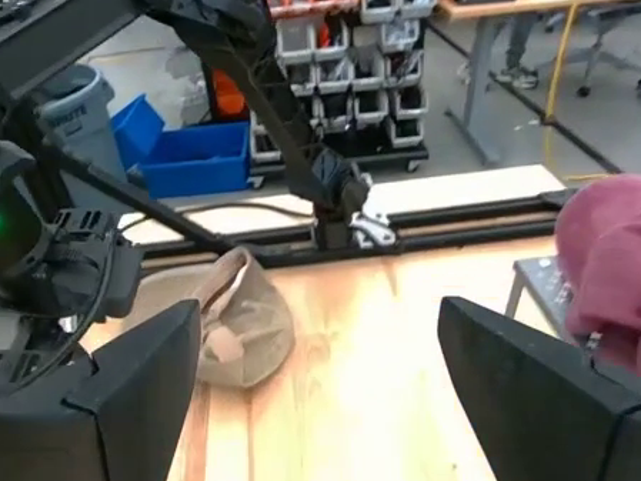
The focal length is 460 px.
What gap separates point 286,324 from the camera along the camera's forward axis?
55.9cm

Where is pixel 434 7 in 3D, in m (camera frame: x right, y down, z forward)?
(0.489, -1.010, 2.029)

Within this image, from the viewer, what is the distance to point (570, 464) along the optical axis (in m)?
0.070

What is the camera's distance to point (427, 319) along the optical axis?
0.585m

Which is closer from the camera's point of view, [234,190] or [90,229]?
[90,229]

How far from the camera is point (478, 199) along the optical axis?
75.2cm

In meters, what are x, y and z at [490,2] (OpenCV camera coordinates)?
(0.720, -1.022, 2.024)

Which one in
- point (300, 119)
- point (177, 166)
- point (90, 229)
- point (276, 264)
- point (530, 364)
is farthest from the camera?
point (177, 166)

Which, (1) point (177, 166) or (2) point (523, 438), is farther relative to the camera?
(1) point (177, 166)

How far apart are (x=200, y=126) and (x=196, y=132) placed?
0.071m

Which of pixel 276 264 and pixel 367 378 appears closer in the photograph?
pixel 367 378

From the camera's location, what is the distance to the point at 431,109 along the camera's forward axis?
9.763ft

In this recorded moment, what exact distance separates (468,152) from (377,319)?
2.122 metres

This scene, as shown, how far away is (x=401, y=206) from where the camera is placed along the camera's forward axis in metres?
0.753

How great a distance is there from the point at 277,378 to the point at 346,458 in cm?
11.6

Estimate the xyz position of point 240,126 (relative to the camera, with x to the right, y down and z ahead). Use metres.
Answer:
(-0.427, -0.603, 2.387)

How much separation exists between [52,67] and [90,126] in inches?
50.97

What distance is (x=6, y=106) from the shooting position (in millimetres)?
268

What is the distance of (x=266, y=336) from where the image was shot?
21.41 inches

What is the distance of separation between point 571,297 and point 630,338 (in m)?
0.079

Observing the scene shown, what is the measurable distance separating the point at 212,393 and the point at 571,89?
3380mm

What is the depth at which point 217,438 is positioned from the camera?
467 millimetres

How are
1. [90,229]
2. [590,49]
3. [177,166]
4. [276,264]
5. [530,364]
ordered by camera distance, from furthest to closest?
[590,49] → [177,166] → [276,264] → [90,229] → [530,364]
